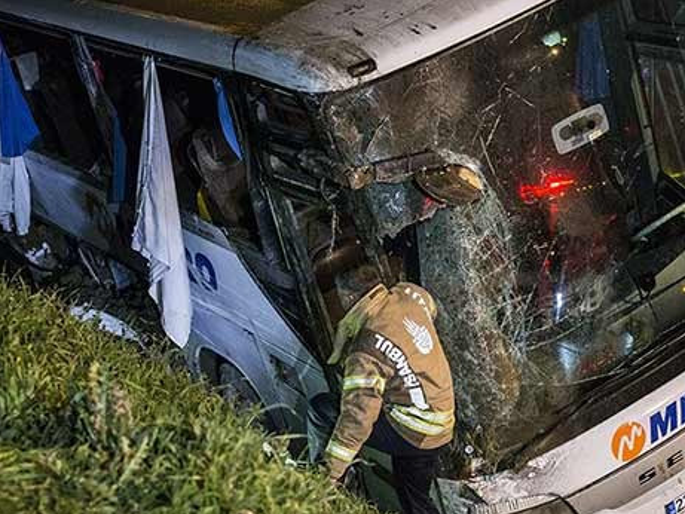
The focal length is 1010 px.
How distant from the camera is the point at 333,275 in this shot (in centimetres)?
414

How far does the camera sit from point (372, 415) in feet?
12.5

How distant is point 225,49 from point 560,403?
1.90 meters

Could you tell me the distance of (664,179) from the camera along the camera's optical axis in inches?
173

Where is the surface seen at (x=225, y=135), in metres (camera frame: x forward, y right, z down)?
(4.44, -0.52, -0.53)

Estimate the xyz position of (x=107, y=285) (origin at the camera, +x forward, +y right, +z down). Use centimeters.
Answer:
(626, -146, 18)

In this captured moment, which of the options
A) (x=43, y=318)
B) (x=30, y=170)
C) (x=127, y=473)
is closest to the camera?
(x=127, y=473)

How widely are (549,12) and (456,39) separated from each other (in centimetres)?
47

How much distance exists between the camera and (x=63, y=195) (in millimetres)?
6054

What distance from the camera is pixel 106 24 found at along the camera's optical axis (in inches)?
185

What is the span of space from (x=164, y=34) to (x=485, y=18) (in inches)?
55.1

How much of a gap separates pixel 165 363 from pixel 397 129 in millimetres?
1229

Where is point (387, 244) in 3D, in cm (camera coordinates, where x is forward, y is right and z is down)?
(384, 17, -5)

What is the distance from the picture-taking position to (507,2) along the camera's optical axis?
3.78 metres

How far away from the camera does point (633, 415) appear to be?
3.95 meters

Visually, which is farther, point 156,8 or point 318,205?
point 156,8

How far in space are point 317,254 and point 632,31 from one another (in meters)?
1.63

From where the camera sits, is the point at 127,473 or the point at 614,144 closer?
the point at 127,473

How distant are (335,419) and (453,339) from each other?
2.28ft

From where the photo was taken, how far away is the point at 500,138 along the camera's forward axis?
12.8ft

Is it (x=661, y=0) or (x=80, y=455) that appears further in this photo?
(x=661, y=0)

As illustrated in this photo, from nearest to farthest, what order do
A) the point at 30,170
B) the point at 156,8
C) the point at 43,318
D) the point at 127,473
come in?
the point at 127,473 → the point at 43,318 → the point at 156,8 → the point at 30,170

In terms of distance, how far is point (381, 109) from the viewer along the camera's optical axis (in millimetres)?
3636
